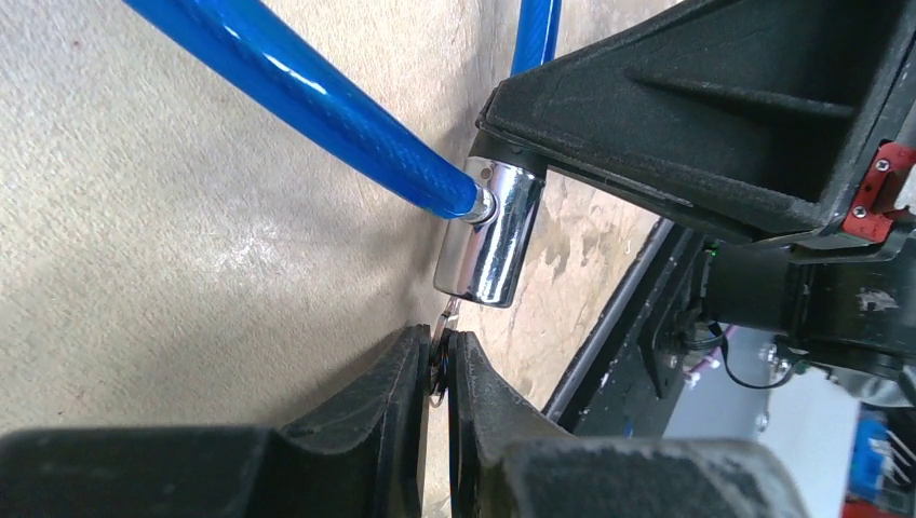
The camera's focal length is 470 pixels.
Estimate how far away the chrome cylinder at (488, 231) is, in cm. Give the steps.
True size ≈ 3.9 cm
Opposite edges: (470, 300), (506, 164)
Size in the image = √((506 - 470)² + (300 - 164)²) = 141 px
Depth = focal length · true size / size in the image = 470 · 3.9 / 141 = 13.0 cm
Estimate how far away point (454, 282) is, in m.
0.13
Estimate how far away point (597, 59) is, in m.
0.12
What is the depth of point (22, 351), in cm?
8.4
